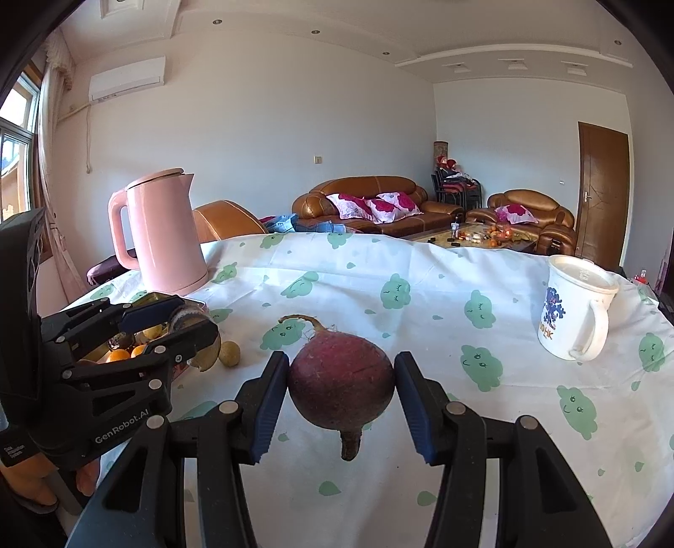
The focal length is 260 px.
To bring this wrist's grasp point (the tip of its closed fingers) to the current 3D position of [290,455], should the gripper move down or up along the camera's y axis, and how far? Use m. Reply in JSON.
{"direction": "down", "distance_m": 0.082}

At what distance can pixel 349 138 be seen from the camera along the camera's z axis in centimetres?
291.5

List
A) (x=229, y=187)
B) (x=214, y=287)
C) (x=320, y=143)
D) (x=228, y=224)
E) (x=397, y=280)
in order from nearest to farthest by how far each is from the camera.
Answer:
1. (x=397, y=280)
2. (x=214, y=287)
3. (x=228, y=224)
4. (x=229, y=187)
5. (x=320, y=143)

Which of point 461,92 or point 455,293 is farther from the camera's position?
point 461,92

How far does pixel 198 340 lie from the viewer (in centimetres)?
14.4

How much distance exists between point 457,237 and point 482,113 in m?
3.161

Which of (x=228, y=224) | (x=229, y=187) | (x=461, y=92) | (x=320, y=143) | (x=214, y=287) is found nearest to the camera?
(x=214, y=287)

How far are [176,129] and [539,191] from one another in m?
4.659

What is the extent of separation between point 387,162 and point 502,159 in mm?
1895

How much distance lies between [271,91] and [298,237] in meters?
2.739

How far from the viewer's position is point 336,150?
286.6cm

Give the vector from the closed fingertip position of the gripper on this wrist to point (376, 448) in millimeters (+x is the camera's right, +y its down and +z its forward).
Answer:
(25, 75, 29)

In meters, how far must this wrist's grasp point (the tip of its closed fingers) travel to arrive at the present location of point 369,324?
0.172

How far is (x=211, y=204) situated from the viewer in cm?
140.8

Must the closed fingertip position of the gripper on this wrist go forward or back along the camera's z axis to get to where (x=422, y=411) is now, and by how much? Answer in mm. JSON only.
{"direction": "back", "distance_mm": 54}

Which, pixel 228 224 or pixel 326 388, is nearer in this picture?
pixel 326 388

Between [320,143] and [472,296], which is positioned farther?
[320,143]

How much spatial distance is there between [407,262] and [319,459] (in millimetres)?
301

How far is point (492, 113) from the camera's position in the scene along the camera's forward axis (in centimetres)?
288.1

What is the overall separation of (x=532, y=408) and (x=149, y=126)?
9.463 feet

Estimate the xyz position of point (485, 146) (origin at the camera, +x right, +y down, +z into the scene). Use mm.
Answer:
(2353, -2321, 3231)

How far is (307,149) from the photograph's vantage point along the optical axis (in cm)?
264.2

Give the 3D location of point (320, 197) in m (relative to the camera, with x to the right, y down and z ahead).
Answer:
(-0.207, -0.964, 2.579)

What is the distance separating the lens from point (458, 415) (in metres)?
0.070

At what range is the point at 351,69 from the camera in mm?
2529

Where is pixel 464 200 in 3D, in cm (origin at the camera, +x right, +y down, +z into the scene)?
(187.3, -135.6, 340.0)

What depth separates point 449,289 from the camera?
0.340 m
